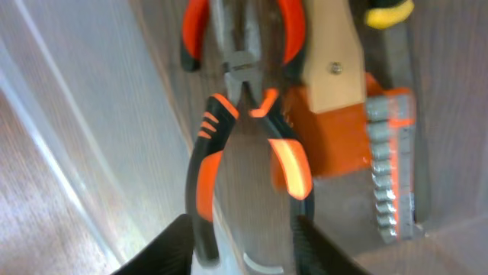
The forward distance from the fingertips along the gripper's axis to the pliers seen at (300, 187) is 3.4 centimetres.
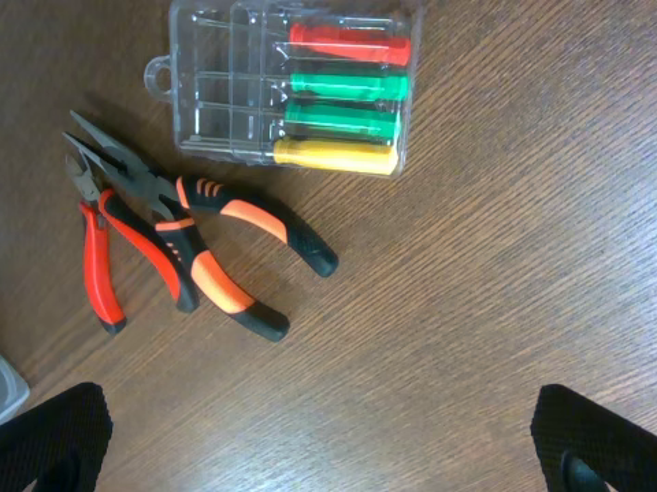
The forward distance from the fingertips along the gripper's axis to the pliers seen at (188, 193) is 14.4 centimetres.
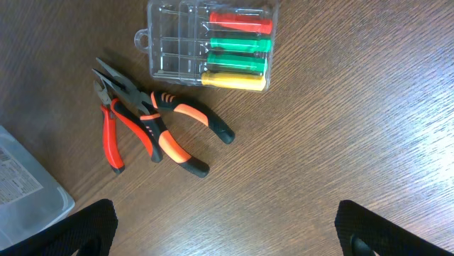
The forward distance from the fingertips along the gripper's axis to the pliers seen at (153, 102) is 14.5 centimetres.
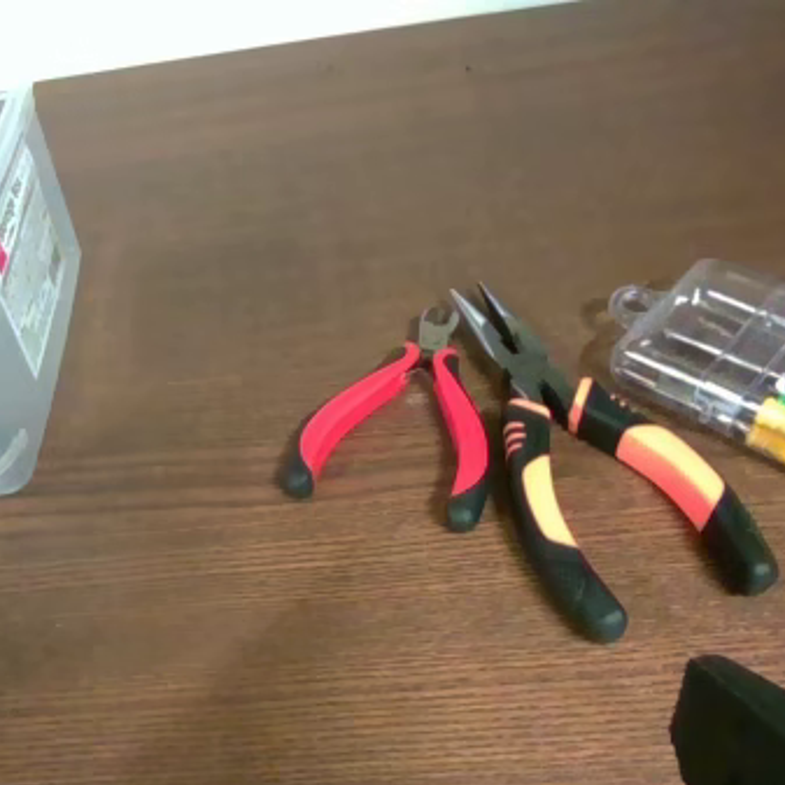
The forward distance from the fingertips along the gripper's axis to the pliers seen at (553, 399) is 18.7 centimetres.
